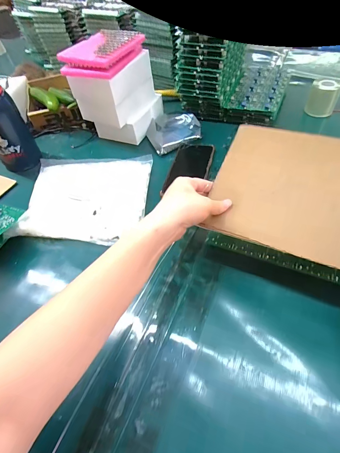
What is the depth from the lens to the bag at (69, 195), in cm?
49.4
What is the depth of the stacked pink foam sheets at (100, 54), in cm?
51.4
